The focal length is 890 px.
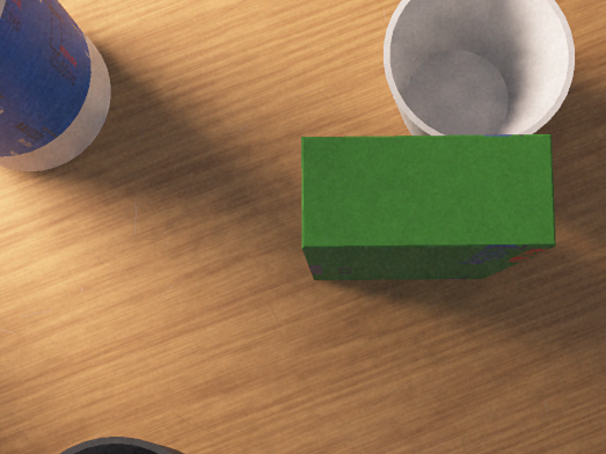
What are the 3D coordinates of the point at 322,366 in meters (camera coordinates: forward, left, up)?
(0.475, -0.011, -0.075)

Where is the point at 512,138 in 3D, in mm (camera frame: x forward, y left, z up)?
(321, -76, 32)

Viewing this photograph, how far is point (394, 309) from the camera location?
0.477 metres

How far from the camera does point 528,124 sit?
41.9 cm

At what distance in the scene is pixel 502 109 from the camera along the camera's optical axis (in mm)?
485

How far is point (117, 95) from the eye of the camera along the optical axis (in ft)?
1.636

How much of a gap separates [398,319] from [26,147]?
0.211 metres

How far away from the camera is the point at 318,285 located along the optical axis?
480 mm

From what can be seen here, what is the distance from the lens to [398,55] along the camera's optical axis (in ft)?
1.443

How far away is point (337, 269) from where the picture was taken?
40.9 centimetres

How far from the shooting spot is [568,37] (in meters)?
0.411

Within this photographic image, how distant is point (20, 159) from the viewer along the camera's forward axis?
0.464 metres

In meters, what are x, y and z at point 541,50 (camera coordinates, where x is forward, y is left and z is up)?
(0.437, -0.118, 0.087)
